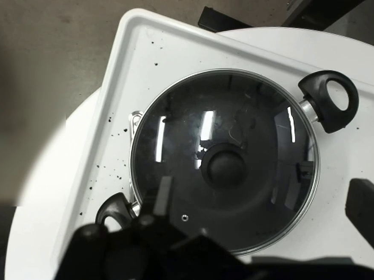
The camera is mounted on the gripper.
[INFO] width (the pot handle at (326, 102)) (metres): 0.058
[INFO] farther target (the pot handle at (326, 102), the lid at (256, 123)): lid
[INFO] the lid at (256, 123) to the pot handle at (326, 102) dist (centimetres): 10.4
